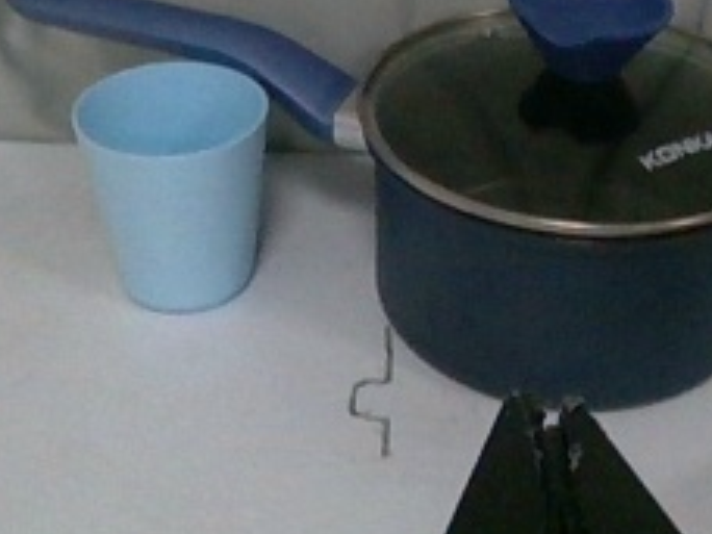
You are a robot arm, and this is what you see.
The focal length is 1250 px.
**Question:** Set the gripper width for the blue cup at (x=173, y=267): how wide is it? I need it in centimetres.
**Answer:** 6.5

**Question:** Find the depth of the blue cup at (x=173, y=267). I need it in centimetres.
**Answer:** 50.4

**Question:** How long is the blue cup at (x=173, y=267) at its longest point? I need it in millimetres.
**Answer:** 103

